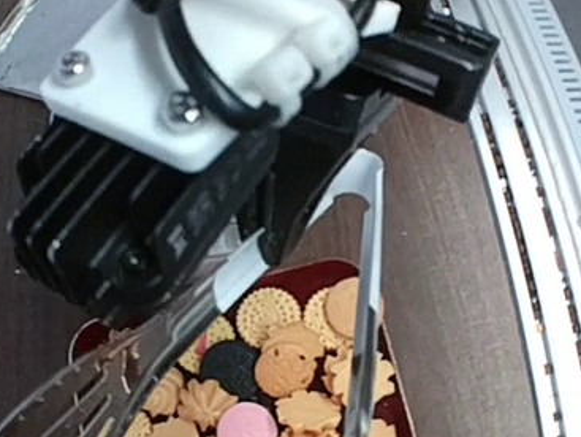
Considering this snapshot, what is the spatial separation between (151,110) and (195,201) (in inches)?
0.65

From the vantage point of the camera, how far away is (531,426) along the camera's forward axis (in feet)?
1.117

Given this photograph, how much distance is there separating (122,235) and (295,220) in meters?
0.093

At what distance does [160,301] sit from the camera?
8.9 cm

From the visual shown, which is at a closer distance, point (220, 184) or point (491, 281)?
point (220, 184)

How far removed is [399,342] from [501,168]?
171mm

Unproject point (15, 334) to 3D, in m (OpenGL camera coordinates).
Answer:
(-0.242, -0.097, -0.416)

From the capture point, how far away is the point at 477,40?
14.8 cm

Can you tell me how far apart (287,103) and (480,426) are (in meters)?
0.341

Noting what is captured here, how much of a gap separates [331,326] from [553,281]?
17.8 cm

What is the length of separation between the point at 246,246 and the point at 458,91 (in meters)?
0.091

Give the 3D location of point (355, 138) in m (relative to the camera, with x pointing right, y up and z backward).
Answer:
(0.017, 0.021, -0.135)

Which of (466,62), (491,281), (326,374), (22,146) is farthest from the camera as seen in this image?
(22,146)

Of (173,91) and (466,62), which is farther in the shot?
(466,62)

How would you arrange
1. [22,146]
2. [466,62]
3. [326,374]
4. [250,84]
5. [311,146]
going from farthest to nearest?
[22,146] → [326,374] → [311,146] → [466,62] → [250,84]

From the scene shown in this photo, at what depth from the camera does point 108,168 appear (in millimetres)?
85

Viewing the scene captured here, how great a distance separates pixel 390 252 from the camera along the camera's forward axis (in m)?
0.404

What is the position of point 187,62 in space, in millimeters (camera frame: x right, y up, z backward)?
(-16, 24, -78)

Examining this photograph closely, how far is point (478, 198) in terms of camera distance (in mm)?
411

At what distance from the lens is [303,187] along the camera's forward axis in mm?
156

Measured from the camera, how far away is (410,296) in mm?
388

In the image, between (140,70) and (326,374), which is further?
(326,374)

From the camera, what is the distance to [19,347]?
412mm
